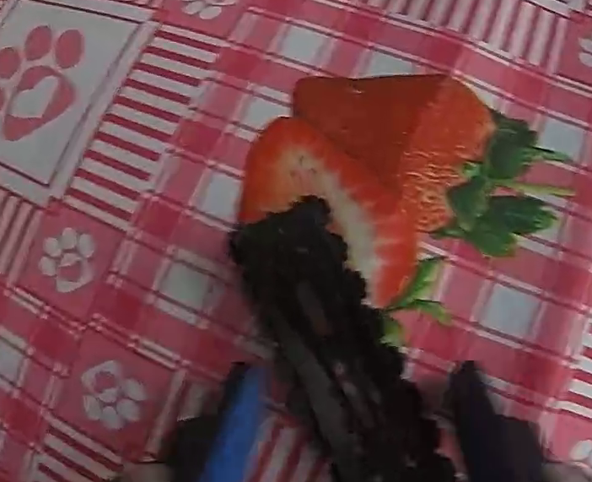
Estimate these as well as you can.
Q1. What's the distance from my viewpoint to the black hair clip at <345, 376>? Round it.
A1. roughly 12 cm

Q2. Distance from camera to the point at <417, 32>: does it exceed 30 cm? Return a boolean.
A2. false

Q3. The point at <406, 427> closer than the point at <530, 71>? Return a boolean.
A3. true

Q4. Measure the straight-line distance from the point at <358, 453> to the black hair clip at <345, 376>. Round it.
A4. roughly 2 cm

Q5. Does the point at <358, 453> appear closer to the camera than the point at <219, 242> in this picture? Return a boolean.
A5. true

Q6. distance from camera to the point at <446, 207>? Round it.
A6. roughly 13 cm

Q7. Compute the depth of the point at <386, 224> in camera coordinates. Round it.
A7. roughly 13 cm

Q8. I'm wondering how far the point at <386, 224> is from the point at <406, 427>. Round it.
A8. roughly 5 cm

